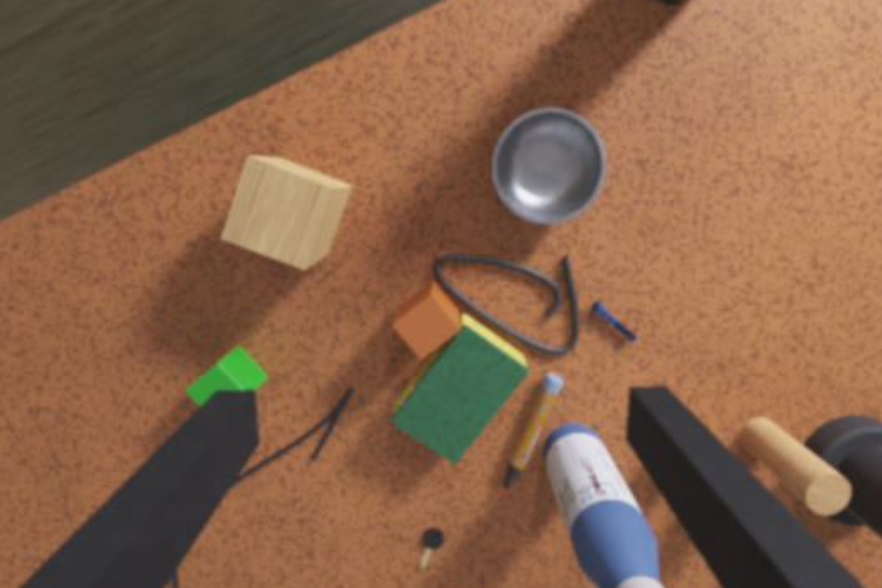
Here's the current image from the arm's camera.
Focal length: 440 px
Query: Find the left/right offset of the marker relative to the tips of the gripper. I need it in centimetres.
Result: right: 6.9
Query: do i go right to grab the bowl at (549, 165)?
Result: Yes.
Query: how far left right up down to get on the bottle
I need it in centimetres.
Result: right: 9.6, then down: 15.5
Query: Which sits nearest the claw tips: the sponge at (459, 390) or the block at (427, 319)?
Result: block
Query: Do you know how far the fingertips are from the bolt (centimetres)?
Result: 27.1
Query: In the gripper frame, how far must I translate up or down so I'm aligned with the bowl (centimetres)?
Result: up: 5.8
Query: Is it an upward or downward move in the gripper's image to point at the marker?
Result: down
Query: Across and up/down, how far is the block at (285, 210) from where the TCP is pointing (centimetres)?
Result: left: 10.1, then up: 3.0
